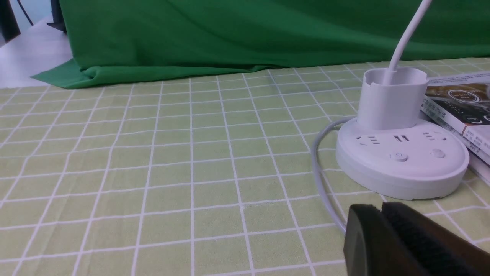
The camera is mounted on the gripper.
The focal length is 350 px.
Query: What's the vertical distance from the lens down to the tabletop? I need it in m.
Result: 0.238
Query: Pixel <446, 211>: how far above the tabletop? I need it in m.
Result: 0.000
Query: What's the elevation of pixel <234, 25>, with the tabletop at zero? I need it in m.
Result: 0.080
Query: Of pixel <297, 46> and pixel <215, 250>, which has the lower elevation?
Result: pixel <215, 250>
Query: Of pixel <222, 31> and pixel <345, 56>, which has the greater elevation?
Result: pixel <222, 31>
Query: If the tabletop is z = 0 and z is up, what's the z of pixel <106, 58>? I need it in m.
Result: 0.035
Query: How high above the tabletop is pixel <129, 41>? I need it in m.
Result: 0.062
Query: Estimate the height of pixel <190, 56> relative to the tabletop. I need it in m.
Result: 0.029
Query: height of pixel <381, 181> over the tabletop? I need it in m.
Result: 0.016
